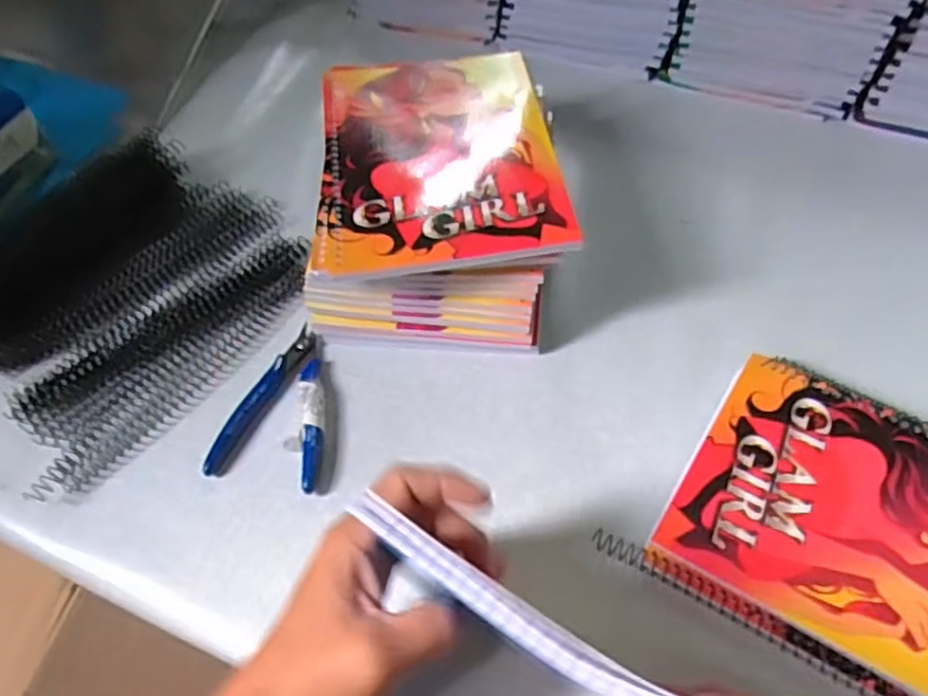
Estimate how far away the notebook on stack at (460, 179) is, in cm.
46.5
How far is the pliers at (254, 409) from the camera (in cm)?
45.5
